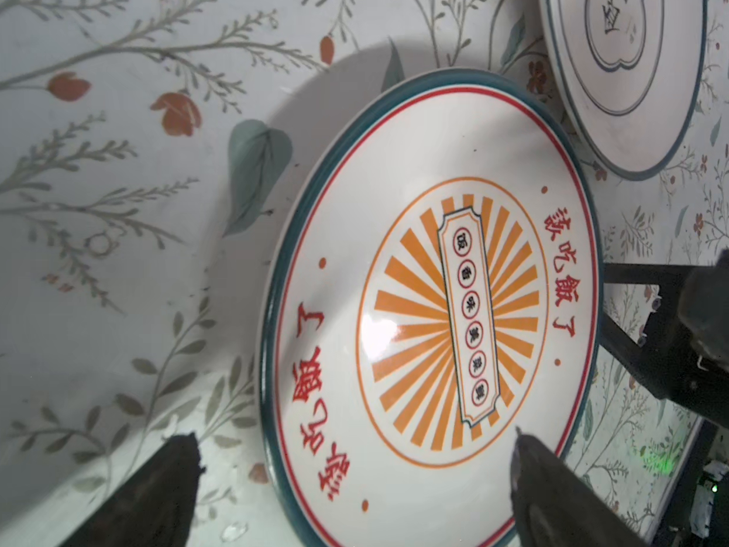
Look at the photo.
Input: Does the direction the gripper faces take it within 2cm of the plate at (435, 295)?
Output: no
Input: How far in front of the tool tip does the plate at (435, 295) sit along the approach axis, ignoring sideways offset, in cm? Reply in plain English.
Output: The fingertips would draw level with the plate at (435, 295) after a forward move of 6.6cm.
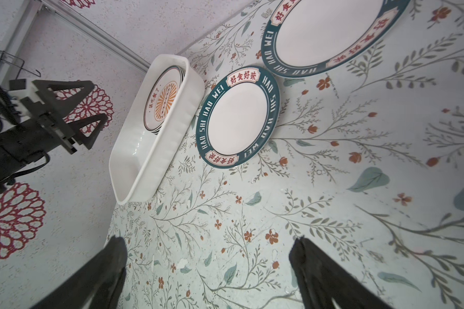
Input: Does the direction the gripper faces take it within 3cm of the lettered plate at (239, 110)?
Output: no
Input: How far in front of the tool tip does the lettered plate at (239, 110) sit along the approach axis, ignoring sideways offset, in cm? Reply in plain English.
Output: The fingertips would draw level with the lettered plate at (239, 110) after a forward move of 25.2cm.
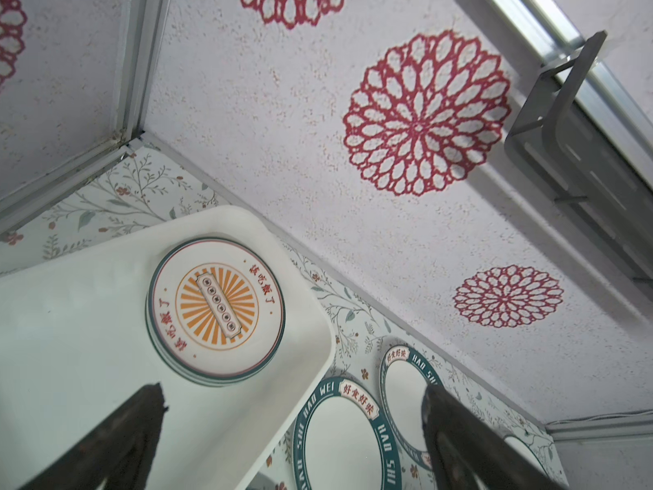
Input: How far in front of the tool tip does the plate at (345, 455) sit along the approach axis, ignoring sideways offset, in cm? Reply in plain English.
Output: The fingertips would draw level with the plate at (345, 455) after a forward move of 14.9cm.
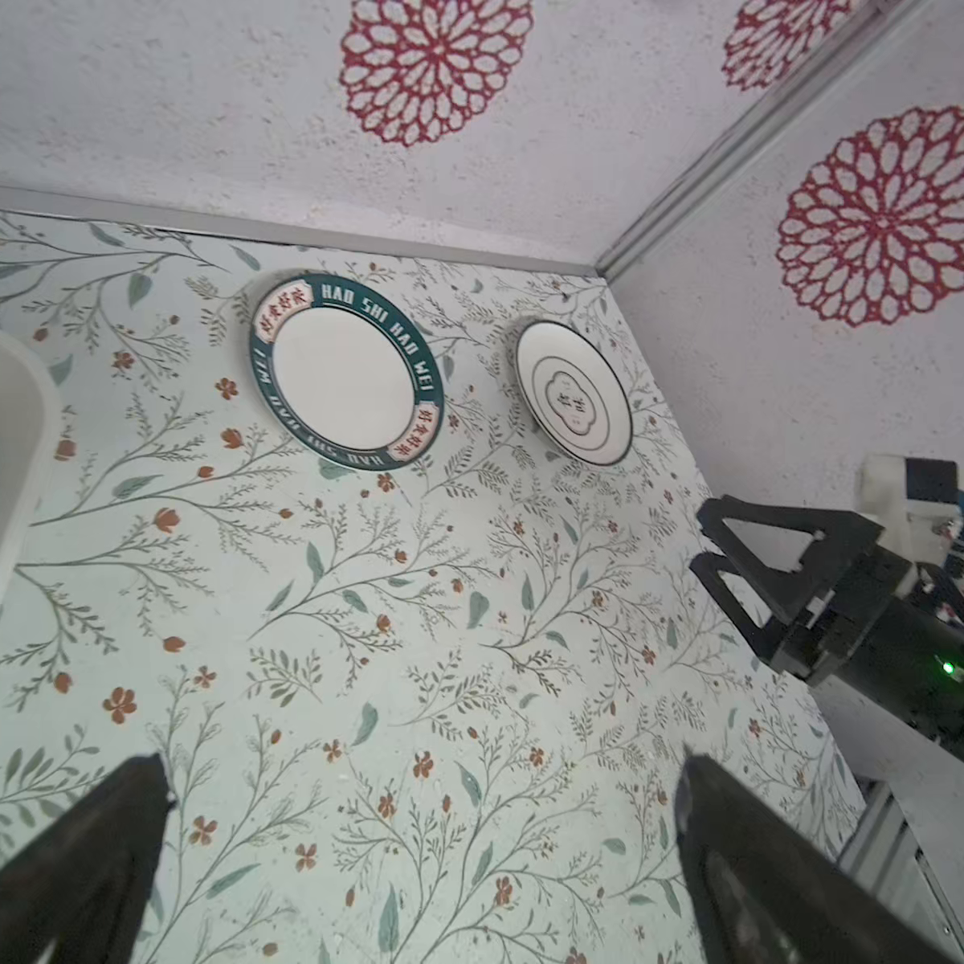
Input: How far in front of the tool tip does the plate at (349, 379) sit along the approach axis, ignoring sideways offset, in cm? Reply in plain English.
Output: The fingertips would draw level with the plate at (349, 379) after a forward move of 39.1cm.
